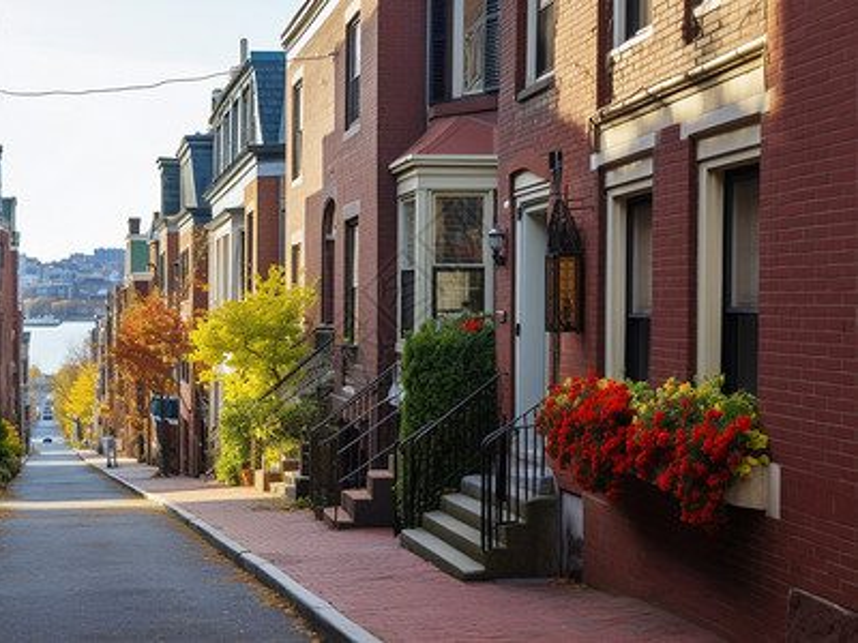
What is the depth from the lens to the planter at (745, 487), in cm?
860.9
